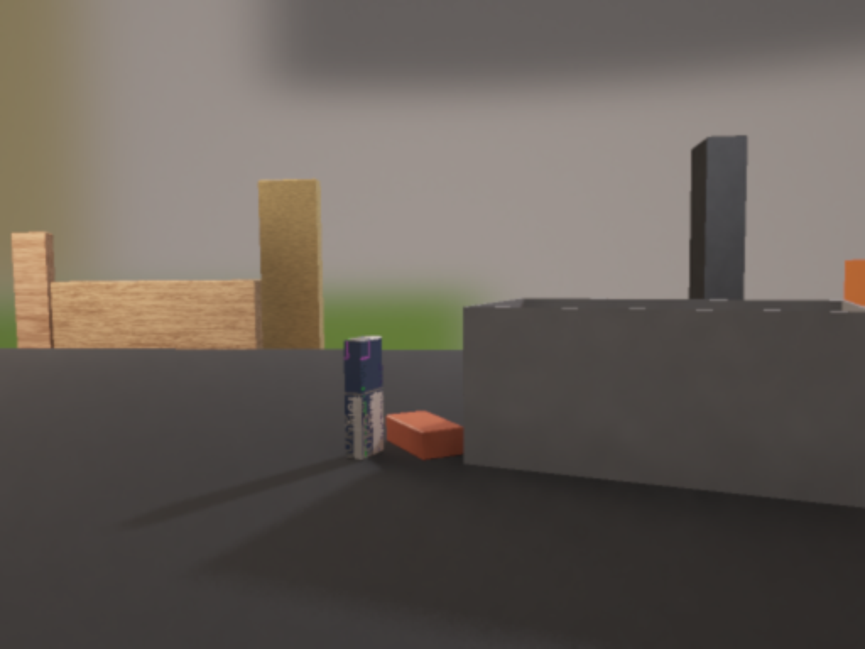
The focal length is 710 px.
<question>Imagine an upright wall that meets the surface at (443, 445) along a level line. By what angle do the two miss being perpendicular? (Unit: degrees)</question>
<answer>90°</answer>
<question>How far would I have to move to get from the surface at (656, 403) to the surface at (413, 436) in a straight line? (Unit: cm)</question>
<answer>15 centimetres</answer>
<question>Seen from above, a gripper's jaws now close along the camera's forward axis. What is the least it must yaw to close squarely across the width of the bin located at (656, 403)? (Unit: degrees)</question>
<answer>24°</answer>
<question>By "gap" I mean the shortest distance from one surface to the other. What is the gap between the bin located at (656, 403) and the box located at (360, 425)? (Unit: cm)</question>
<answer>6 centimetres</answer>
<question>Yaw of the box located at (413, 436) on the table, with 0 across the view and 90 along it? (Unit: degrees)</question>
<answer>64°</answer>
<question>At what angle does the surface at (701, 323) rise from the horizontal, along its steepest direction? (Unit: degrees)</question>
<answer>90°</answer>
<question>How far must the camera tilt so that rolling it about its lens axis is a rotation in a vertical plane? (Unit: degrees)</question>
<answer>4°</answer>
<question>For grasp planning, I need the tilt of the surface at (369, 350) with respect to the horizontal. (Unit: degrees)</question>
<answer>90°</answer>
